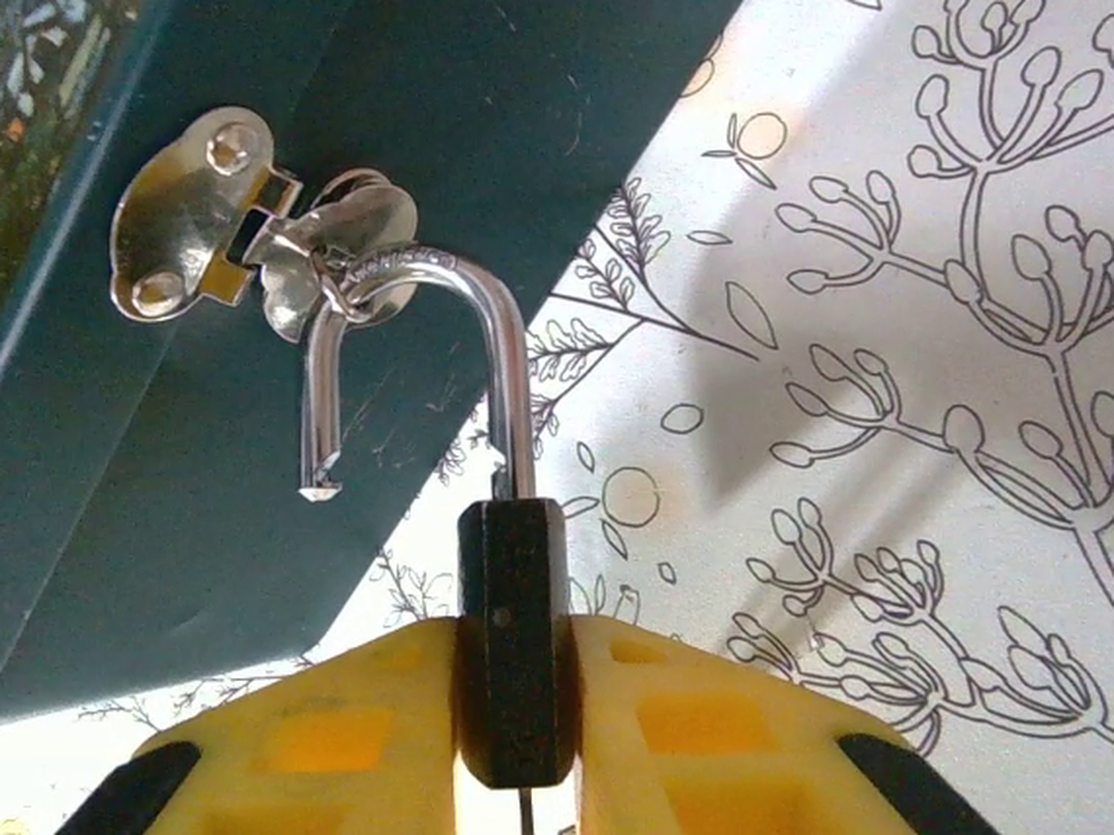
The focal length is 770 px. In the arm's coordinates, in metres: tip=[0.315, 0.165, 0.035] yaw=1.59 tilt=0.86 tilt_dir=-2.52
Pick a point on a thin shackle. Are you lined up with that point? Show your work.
Thin shackle: pixel (385, 268)
Going straight down, the gripper lands at: (599, 634)
Gap right in the image ≈ -0.002 m
Gap up in the image ≈ 0.044 m
Image right, in the arm's axes = (cos(yaw), sin(yaw)) = (cos(1.59), sin(1.59)) = (-0.019, 1.000)
Image up, in the arm's axes = (-sin(yaw), cos(yaw)) = (-1.000, -0.019)
Move = gap right × image right + gap up × image up = -0.002 × (-0.019, 1.000) + 0.044 × (-1.000, -0.019) = (-0.044, -0.003) m
New position = tip + move = (0.315, 0.165) + (-0.044, -0.003) = (0.271, 0.162) m
Distance to move = √((-0.044)² + (-0.003)²) = 0.044 m
Lined up (within 0.02 m)? 0.044 ≥ 0.02, so no
